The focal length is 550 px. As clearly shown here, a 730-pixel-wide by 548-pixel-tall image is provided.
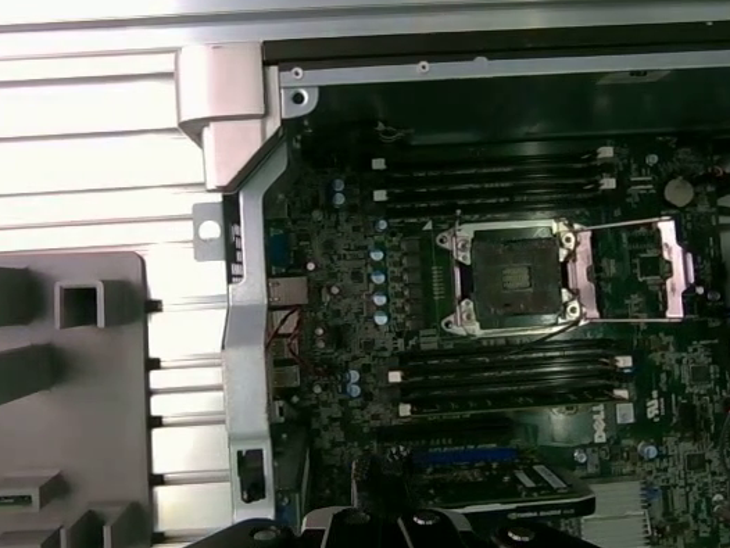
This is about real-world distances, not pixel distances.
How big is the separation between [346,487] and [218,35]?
1.048ft

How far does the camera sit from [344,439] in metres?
0.361

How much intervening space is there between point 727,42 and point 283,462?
0.273 metres

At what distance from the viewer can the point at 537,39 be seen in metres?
0.217

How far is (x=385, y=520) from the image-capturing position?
0.418ft

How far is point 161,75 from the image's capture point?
376 mm

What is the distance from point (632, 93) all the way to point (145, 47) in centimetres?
31.1

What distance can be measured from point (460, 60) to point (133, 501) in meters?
0.342

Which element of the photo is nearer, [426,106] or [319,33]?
[426,106]

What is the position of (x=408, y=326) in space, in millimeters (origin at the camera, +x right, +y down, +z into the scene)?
(28, 34, 363)

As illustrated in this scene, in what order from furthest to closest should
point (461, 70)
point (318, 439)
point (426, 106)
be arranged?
1. point (318, 439)
2. point (426, 106)
3. point (461, 70)

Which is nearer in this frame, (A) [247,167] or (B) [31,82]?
(A) [247,167]

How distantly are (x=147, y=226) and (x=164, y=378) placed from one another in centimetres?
10.5

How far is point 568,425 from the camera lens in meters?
0.369

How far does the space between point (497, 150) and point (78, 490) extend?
14.29 inches

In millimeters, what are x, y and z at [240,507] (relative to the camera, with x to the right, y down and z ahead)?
(-47, 89, 209)

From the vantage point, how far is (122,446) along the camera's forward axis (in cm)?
36.7

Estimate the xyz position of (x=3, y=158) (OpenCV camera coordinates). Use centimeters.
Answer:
(-25.2, -8.0, 37.0)

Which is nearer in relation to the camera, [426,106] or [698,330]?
[426,106]

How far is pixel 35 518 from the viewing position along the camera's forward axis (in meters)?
0.361

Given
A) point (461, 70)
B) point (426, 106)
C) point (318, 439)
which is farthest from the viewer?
point (318, 439)

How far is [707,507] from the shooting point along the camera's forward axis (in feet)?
1.227

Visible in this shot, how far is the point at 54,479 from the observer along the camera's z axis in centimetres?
35.9
